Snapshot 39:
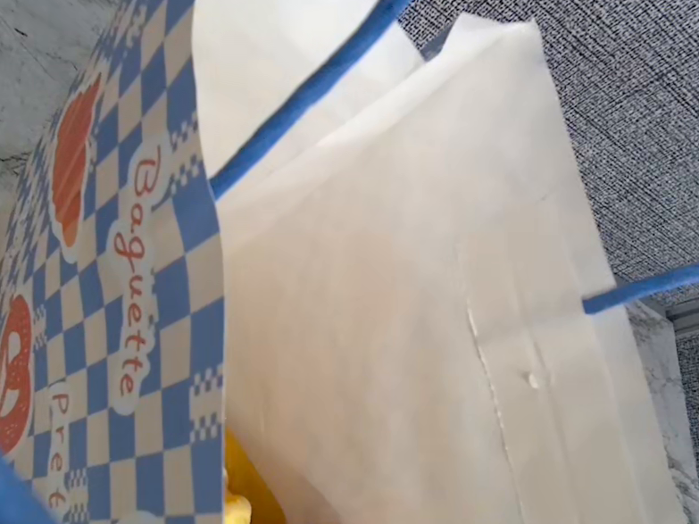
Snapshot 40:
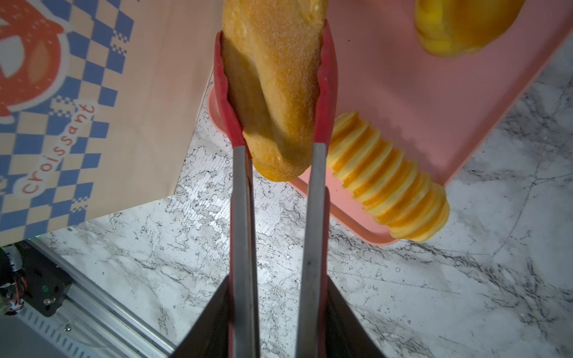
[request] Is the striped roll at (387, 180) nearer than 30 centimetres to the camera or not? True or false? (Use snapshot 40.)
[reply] True
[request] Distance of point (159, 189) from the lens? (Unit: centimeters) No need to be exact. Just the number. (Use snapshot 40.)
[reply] 23
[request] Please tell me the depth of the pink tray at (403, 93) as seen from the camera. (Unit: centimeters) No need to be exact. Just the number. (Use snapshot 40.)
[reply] 22
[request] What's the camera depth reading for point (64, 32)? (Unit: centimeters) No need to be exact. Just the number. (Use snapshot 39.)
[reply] 42
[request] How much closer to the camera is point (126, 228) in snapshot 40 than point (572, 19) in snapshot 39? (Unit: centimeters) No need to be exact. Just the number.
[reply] 32
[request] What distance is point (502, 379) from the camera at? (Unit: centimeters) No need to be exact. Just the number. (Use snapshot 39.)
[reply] 20
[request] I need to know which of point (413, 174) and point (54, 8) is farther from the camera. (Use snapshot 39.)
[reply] point (54, 8)
